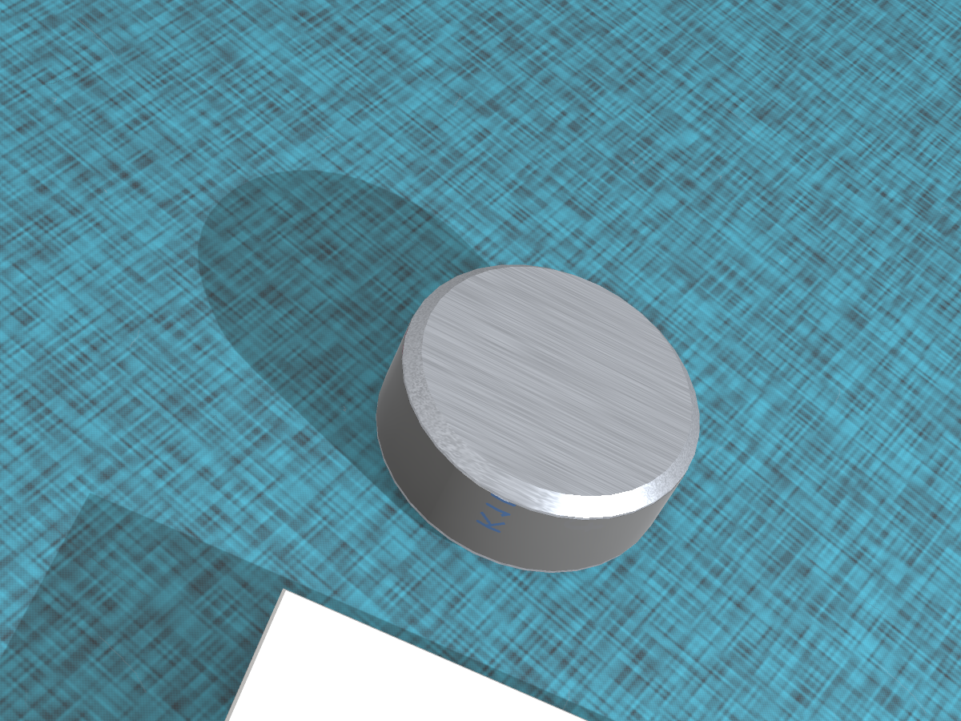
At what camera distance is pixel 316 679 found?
19.52 inches

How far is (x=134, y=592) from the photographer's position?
52.8cm

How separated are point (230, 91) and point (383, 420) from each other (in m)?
0.133

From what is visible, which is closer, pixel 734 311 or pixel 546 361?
pixel 546 361

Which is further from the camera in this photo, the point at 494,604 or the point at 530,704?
the point at 494,604

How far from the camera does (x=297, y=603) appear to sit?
0.507m

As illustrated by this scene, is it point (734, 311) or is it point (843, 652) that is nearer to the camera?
point (843, 652)

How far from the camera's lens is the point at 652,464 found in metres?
0.560

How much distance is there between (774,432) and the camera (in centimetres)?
62.9

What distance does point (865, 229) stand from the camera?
698 millimetres

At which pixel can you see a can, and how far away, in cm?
[536, 418], 55.7 cm

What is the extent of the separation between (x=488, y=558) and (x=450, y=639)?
0.086 ft

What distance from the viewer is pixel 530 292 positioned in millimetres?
584

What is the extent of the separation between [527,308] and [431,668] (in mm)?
117

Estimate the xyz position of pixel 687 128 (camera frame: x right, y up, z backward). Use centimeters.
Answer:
(6.9, 7.7, -70.2)

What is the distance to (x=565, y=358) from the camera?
22.57 inches

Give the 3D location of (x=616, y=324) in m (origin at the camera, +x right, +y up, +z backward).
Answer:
(0.038, 0.010, -0.587)

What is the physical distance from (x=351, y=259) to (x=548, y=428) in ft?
0.318
